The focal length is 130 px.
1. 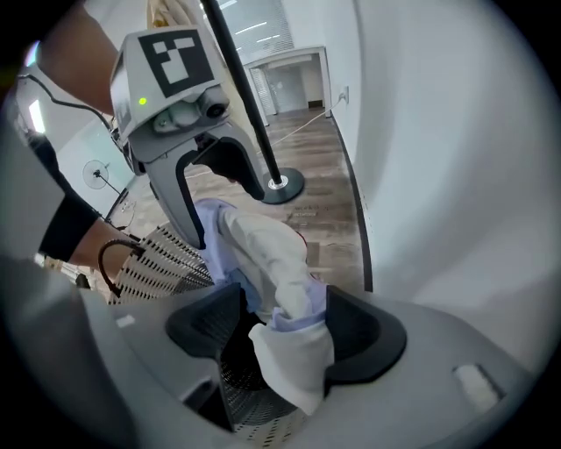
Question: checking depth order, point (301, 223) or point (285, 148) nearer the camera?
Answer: Point (301, 223).

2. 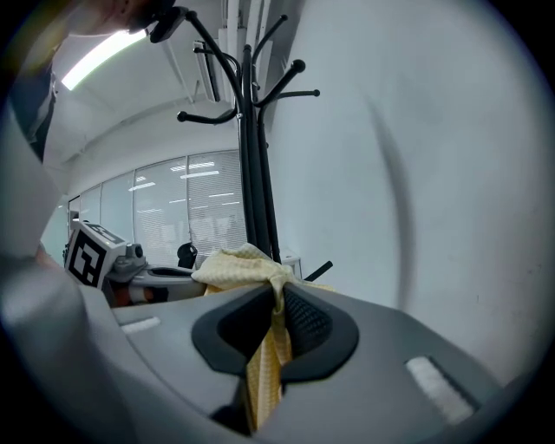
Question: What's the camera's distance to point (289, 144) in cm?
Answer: 124.2 cm.

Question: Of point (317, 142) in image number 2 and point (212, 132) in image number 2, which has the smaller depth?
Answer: Point (317, 142) in image number 2.

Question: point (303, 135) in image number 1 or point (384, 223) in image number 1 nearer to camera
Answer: Point (384, 223) in image number 1.

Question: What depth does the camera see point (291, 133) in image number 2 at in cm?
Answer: 112.8 cm.

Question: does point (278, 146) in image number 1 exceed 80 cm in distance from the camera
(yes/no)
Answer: Yes.

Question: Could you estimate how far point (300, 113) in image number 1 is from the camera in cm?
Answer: 148.3 cm.

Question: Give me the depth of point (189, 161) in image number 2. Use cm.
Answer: 183.4 cm.

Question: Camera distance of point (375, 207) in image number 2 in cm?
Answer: 41.1 cm.

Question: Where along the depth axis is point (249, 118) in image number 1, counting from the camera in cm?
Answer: 48.2 cm.

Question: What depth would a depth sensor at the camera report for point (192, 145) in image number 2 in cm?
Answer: 185.8 cm.

